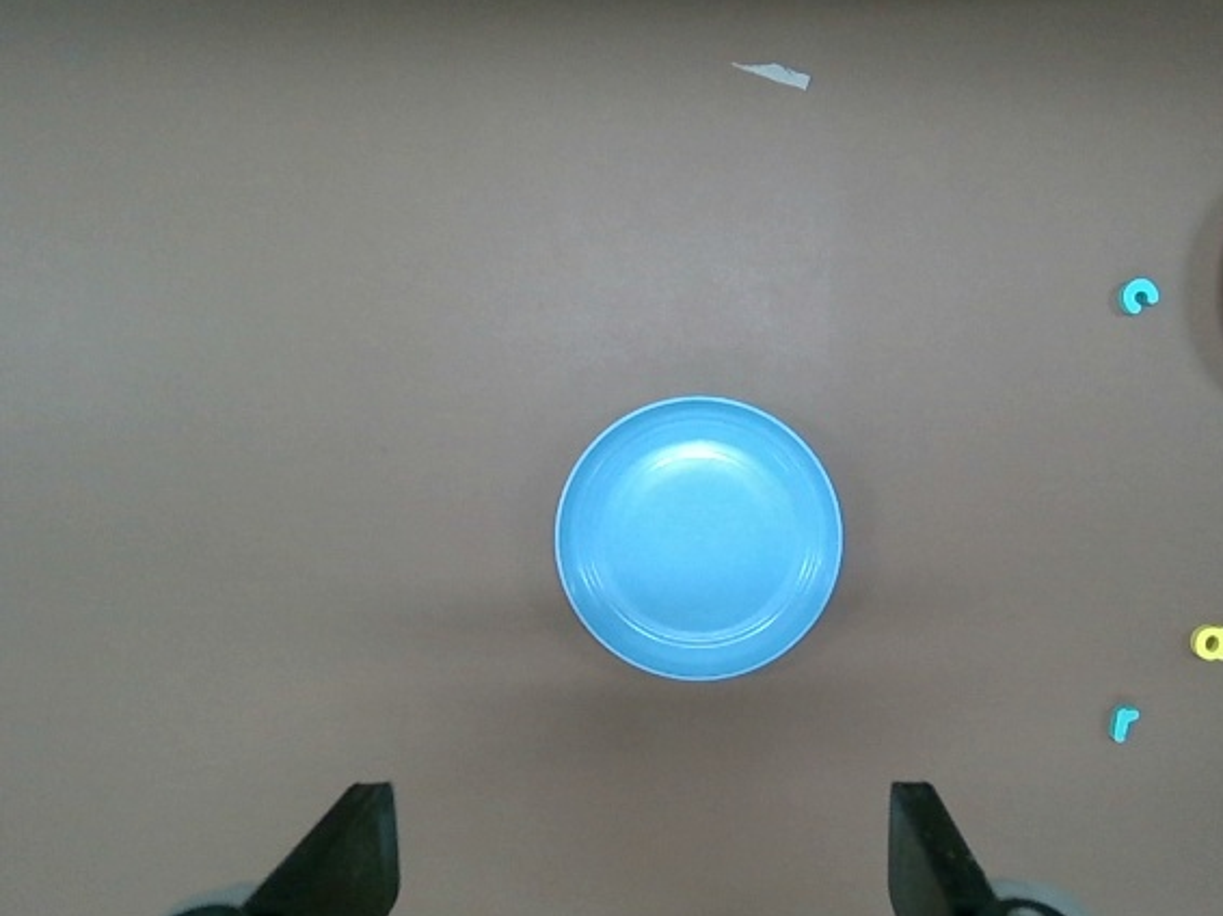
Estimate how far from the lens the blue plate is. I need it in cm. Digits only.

59.5

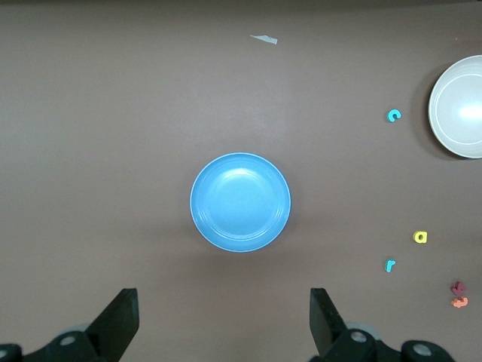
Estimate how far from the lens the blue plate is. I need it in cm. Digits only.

59.2

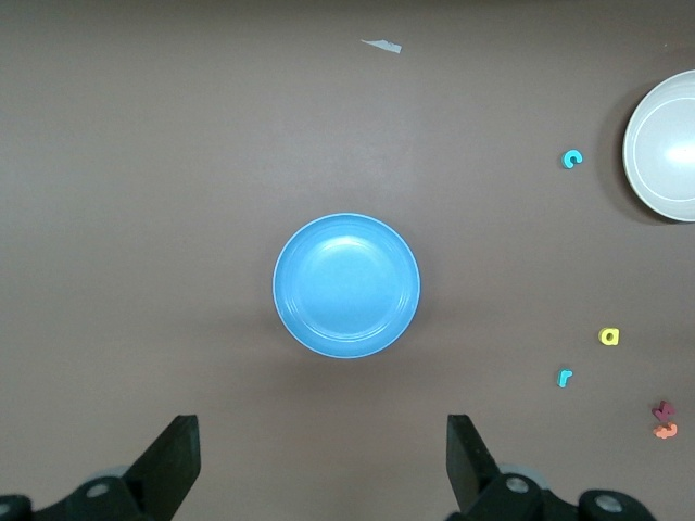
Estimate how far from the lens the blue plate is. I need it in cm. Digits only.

58.5

